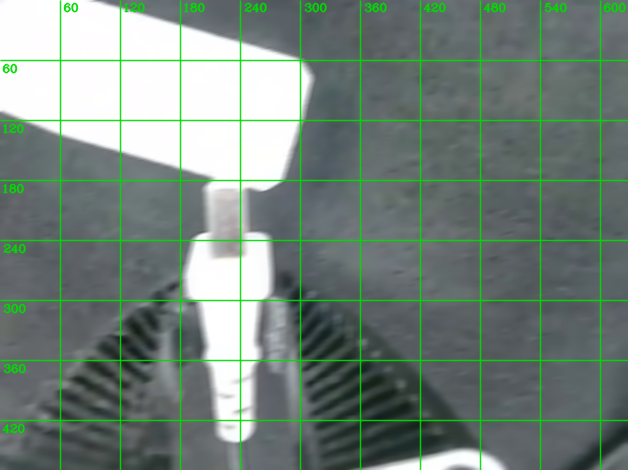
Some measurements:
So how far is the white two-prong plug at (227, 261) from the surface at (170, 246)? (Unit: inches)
1.4in.
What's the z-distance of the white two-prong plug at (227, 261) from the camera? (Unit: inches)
4.5in.
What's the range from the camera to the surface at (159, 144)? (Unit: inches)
3.7in.
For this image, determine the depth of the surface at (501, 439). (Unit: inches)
6.8in.
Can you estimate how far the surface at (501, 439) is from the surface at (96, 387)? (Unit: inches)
4.6in.
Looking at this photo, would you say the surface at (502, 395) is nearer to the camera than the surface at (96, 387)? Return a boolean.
False
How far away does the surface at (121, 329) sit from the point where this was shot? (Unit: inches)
4.3in.
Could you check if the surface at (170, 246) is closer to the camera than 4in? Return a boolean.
False
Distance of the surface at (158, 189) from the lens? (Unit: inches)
5.4in.
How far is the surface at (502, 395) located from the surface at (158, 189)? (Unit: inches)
4.0in.
